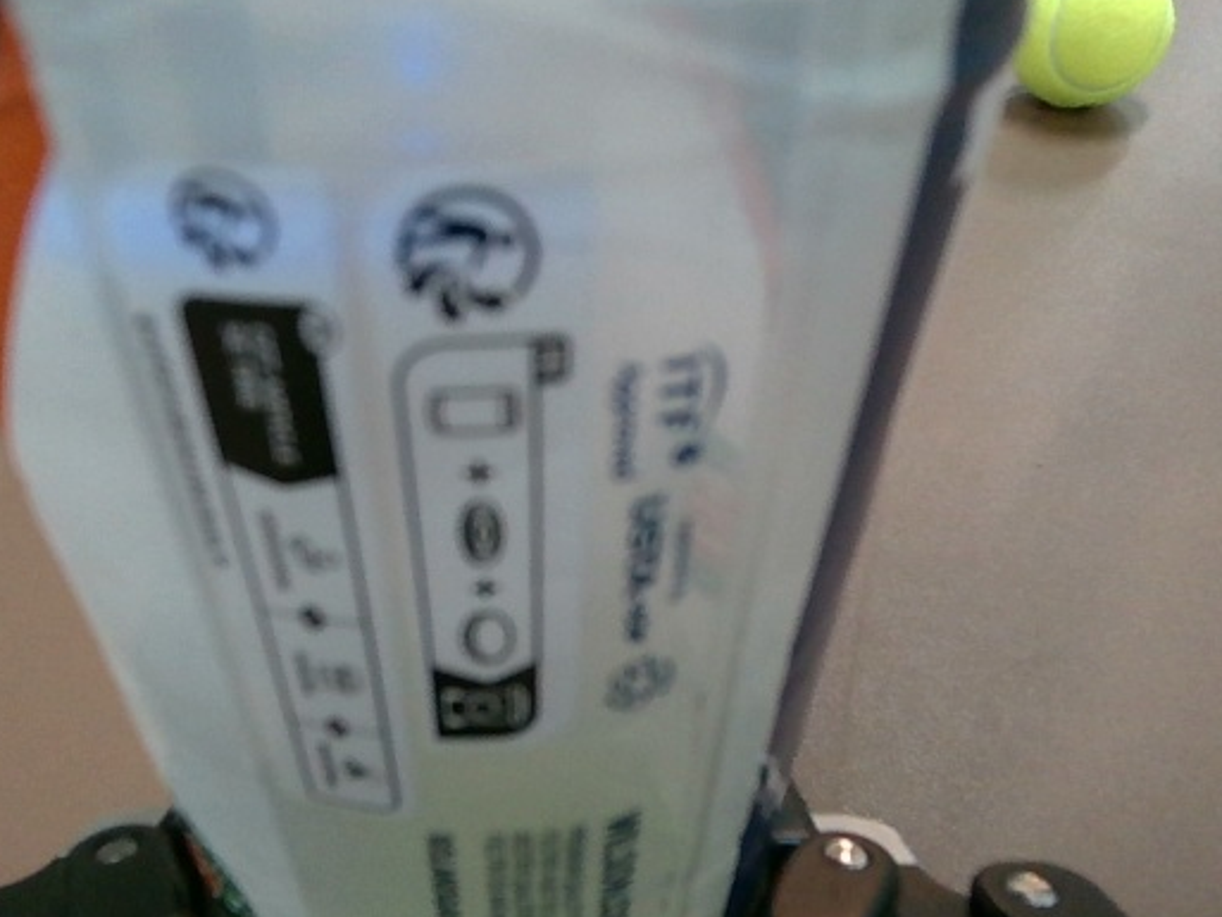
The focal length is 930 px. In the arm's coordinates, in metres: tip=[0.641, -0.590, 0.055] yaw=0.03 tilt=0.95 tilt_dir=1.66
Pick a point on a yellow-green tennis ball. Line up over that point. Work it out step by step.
Yellow-green tennis ball: pixel (1096, 32)
Spot straight below the gripper: (540, 914)
Gap right in the picture ≈ 0.248 m
Gap up in the picture ≈ 0.330 m
Picture right, in the arm's axes = (cos(yaw), sin(yaw)) = (cos(0.03), sin(0.03)) = (1.000, 0.030)
Picture up, in the arm's axes = (-sin(yaw), cos(yaw)) = (-0.030, 1.000)
Move = gap right · picture right + gap up · picture up = 0.248 · (1.000, 0.030) + 0.330 · (-0.030, 1.000) = (0.238, 0.337) m
Target = tip + move = (0.641, -0.590) + (0.238, 0.337) = (0.879, -0.253) m
Distance to move = √(0.238² + 0.337²) = 0.413 m
Lined up before moving (within 0.02 m)? 0.413 ≥ 0.02, so no
